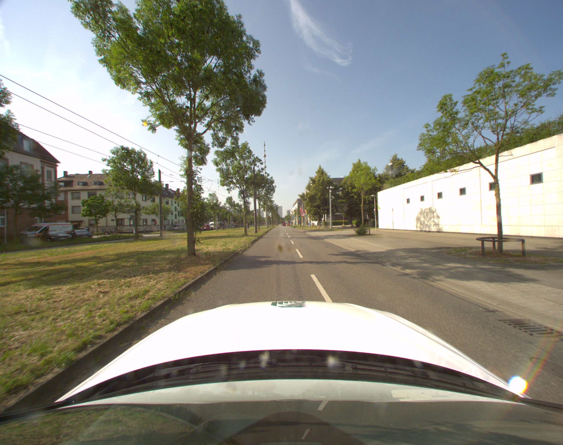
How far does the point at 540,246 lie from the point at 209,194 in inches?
1843

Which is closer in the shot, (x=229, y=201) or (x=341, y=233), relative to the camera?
(x=341, y=233)

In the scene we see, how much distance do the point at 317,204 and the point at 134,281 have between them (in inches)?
1343

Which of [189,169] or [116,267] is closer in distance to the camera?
[116,267]

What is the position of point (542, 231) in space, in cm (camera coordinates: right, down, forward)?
(1456, 57, 1195)

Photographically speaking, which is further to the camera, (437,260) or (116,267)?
(437,260)

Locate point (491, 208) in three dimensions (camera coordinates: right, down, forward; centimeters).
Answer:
(1446, -89, 1478)

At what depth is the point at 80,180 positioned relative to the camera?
5085cm

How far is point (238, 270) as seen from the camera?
6.82 metres

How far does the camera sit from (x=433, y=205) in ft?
66.8

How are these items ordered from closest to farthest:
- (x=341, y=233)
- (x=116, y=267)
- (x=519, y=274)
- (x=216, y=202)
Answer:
1. (x=519, y=274)
2. (x=116, y=267)
3. (x=341, y=233)
4. (x=216, y=202)

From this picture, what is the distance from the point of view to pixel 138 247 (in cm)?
1369

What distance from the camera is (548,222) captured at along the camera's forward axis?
11.7m

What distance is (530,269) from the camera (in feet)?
18.8

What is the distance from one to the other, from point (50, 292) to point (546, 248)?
16108 mm

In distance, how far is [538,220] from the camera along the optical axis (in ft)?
39.8

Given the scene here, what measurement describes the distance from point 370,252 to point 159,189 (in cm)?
2245

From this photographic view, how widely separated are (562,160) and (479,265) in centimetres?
1046

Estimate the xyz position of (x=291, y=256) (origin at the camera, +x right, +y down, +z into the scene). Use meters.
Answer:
(0.25, 1.54, 9.38)

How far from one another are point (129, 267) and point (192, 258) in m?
1.89

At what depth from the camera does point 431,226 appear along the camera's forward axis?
67.8 ft

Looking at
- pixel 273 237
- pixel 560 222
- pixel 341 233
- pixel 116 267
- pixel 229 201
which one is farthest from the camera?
pixel 229 201

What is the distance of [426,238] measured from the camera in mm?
14560
